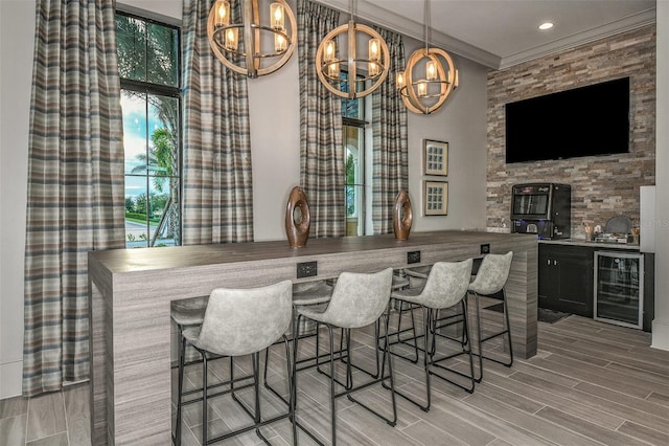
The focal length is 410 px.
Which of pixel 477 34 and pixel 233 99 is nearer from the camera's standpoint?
pixel 233 99

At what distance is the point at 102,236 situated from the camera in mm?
3055

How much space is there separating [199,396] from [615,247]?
14.3ft

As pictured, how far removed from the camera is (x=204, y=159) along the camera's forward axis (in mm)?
3486

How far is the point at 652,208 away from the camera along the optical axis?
13.1 ft

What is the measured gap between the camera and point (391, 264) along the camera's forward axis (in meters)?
2.59

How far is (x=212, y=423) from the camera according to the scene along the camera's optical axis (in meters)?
2.45

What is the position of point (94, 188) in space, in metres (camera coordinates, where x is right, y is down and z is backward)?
(-1.77, -0.25, -3.03)

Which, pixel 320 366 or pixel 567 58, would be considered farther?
pixel 567 58

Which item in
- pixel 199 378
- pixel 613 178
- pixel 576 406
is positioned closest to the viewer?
pixel 576 406

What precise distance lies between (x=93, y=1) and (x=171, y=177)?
1.42 metres

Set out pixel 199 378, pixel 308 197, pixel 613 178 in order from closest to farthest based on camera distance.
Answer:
pixel 199 378
pixel 308 197
pixel 613 178

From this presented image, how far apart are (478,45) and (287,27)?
9.14ft

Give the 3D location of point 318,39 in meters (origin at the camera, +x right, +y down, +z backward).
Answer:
(-0.17, -1.90, -4.25)

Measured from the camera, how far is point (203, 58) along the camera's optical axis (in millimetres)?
3480

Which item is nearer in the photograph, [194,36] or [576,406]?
[576,406]

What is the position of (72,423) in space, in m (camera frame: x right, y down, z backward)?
(-1.59, 1.21, -2.49)

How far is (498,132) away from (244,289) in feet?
17.8

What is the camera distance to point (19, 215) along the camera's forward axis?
2848 mm

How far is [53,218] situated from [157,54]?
1.64m

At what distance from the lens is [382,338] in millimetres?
3910

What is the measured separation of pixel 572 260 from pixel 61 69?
17.3ft

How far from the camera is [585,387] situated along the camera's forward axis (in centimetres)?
290
